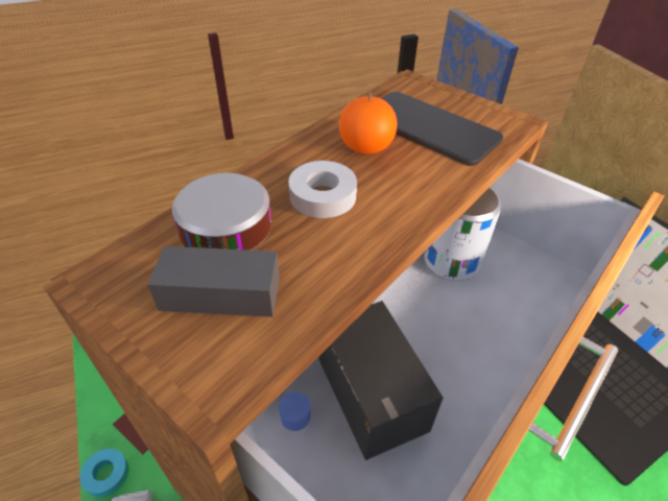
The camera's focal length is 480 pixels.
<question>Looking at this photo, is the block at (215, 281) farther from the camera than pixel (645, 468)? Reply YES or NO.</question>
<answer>NO.</answer>
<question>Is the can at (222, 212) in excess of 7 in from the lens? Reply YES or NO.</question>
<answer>YES.</answer>
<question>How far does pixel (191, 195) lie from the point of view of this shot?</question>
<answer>Approximately 17 in.</answer>
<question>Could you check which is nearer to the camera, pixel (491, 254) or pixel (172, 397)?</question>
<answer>Pixel (172, 397).</answer>
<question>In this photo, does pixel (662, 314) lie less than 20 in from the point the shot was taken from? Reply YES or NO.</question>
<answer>NO.</answer>
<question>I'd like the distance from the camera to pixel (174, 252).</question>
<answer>Approximately 15 in.</answer>
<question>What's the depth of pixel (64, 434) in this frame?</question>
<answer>Approximately 57 in.</answer>
